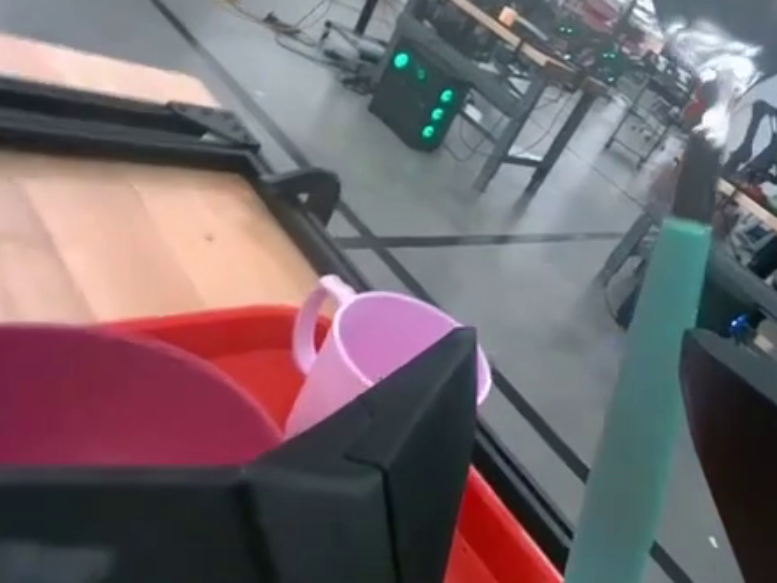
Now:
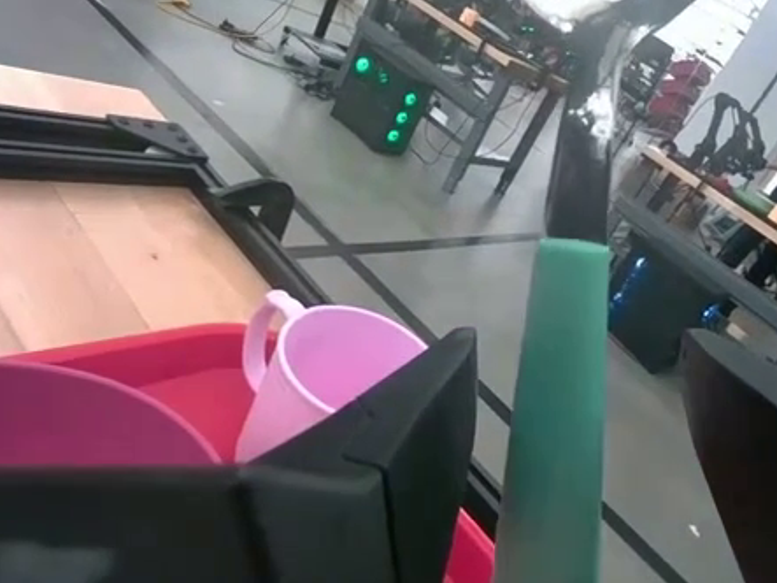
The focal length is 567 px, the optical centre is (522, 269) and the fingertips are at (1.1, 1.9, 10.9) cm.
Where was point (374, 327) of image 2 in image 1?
[423, 315]
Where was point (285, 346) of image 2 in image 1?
[339, 328]
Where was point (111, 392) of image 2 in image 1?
[183, 363]
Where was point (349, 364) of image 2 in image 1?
[398, 348]
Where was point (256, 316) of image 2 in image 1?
[309, 300]
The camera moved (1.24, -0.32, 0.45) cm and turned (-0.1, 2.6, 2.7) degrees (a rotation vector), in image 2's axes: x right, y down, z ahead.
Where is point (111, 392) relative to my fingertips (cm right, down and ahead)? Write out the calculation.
Match in image 1: (183, 363)
Lens distortion: small
Corrected for the turn = (183, 363) rotated by (0.1, -2.6, -2.7) degrees = (152, 382)
Parallax in x = 152 − 111 = 41 px
Pixels from centre = 152 − 522 = -370 px
Depth = (focal length × move right − pixels from centre × move ahead) ÷ parallax = (567 × 1.24 − (-370) × 0.45) ÷ 41 = (703.08 − (-166.5)) ÷ 41 = 869.58 ÷ 41 = 21.2 cm
Right of the camera ≈ -15.6 cm
Down from the camera ≈ 4.6 cm
Offset = (right, down, depth) − fingertips = (-15.6, 4.6, 21.2) − (1.1, 1.9, 10.9) = (-16.7, 2.7, 10.3) cm
Between the fingers? no
